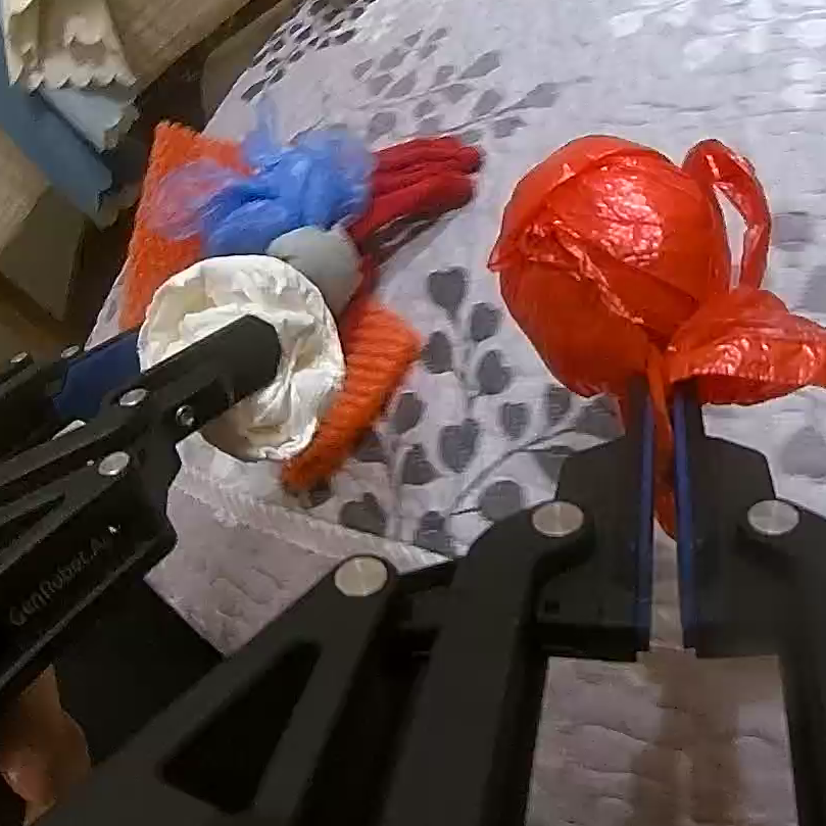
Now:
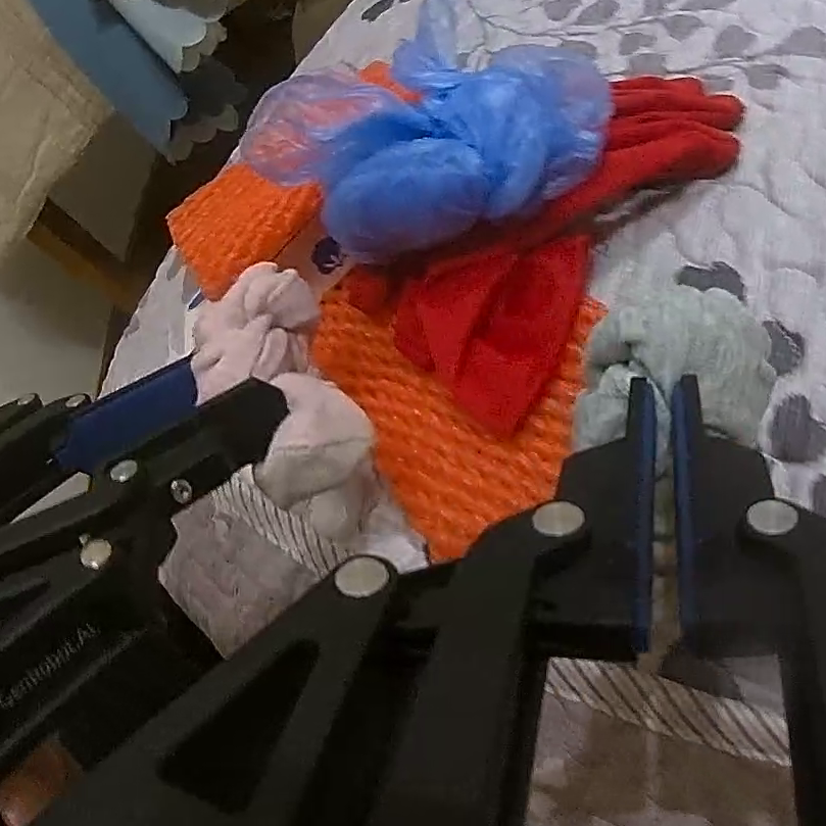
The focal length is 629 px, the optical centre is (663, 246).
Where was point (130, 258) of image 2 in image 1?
[67, 317]
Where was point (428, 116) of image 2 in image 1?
[260, 185]
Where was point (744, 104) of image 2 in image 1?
[486, 151]
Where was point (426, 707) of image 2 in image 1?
on the gripper
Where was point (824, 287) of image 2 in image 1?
hidden
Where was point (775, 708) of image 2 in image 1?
hidden
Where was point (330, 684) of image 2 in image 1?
on the gripper
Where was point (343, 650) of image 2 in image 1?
on the gripper
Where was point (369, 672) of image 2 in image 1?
on the gripper
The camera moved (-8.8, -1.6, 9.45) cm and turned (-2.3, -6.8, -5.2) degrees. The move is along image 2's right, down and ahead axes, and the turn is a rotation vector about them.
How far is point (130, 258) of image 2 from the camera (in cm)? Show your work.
In image 1: (67, 317)
Lens distortion: too large to triangulate
Depth ≈ 102.8 cm
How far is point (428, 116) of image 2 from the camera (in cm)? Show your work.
In image 1: (260, 185)
Lens distortion: too large to triangulate
Depth ≈ 19.4 cm
